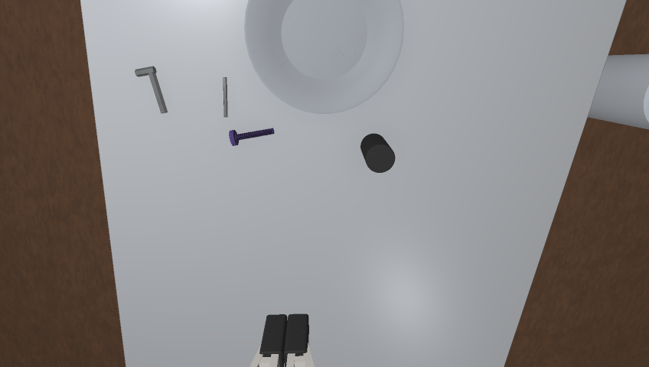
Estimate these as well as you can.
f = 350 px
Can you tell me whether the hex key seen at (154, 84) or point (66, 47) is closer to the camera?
the hex key seen at (154, 84)
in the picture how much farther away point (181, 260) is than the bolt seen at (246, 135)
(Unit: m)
It's 0.071 m farther away.
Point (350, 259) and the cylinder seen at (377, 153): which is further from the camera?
Point (350, 259) is the farther one.
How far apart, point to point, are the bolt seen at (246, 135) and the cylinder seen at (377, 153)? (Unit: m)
The distance is about 0.161 m.
